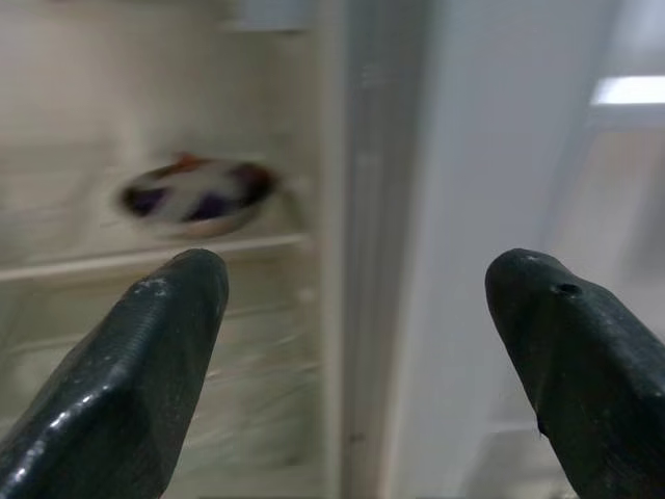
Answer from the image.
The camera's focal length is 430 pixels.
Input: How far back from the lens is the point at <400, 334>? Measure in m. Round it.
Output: Close to 0.29 m.
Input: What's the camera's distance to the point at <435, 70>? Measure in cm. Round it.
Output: It's about 18 cm away.
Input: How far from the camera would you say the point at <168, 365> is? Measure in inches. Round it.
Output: The depth is 3 in.
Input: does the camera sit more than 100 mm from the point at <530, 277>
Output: Nope
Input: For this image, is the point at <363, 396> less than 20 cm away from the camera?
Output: Nope
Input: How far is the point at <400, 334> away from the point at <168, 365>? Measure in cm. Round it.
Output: About 23 cm.
